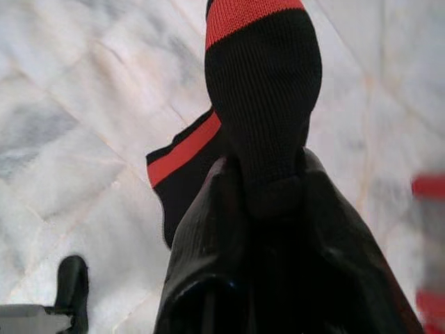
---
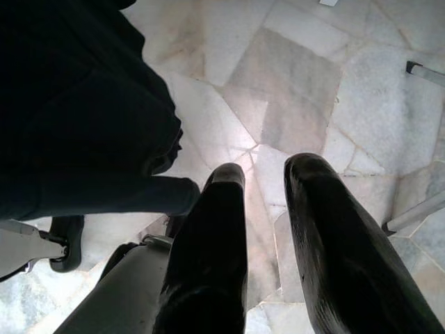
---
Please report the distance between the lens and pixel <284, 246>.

roughly 65.6cm

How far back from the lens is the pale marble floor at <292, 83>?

roughly 67.2cm

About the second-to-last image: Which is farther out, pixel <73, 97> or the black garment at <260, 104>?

pixel <73, 97>

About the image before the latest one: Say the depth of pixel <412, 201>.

roughly 78.3cm

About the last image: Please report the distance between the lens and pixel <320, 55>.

roughly 67.5cm

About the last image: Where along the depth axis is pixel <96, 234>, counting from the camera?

roughly 64.9cm

